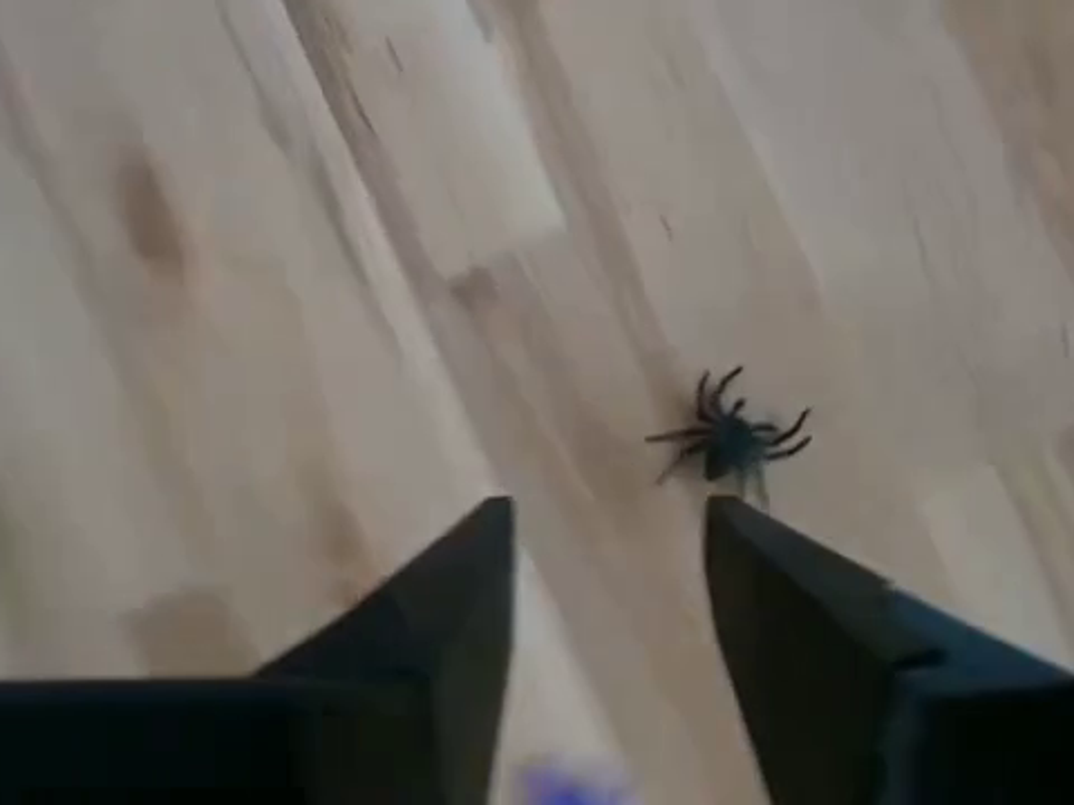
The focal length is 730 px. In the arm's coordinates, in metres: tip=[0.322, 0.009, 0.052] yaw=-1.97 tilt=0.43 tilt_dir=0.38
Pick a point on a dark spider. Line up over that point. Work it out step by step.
Dark spider: at (739, 446)
Where the gripper would land: (679, 467)
Offset right in the picture ~ 0.014 m
Offset up in the picture ~ 0.006 m
Picture right, in the arm's axes = (cos(yaw), sin(yaw)) = (cos(-1.97), sin(-1.97)) = (-0.389, -0.921)
Picture up, in the arm's axes = (-sin(yaw), cos(yaw)) = (0.921, -0.389)
Move = offset right * picture right + offset up * picture up = 0.014 * (-0.389, -0.921) + 0.006 * (0.921, -0.389) = (0.000, -0.015) m
New position = tip + move = (0.322, 0.009) + (0.000, -0.015) = (0.322, -0.006) m
Distance to move = sqrt(0.000**2 + (-0.015)**2) = 0.015 m
Lined up to begin with (within 0.02 m)? 0.015 < 0.02, so yes
